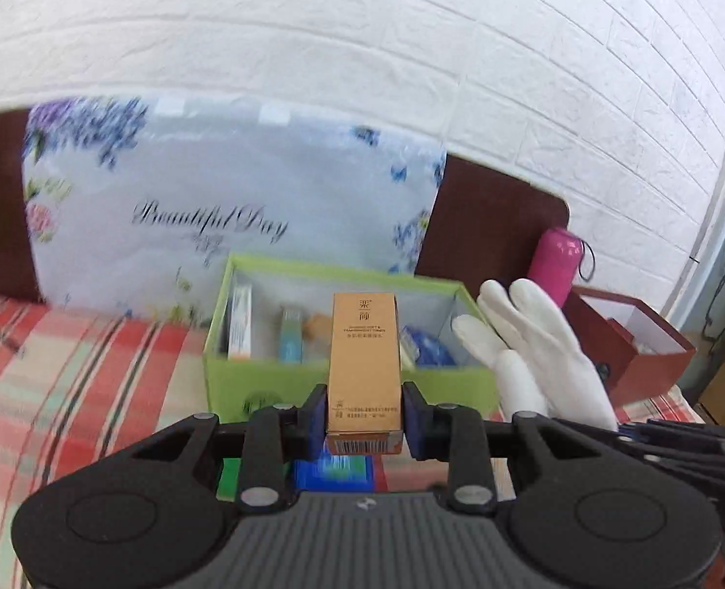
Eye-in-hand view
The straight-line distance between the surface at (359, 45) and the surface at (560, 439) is 0.376 metres.
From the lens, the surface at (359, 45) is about 0.308 metres away.
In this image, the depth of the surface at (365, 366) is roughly 0.142 metres.
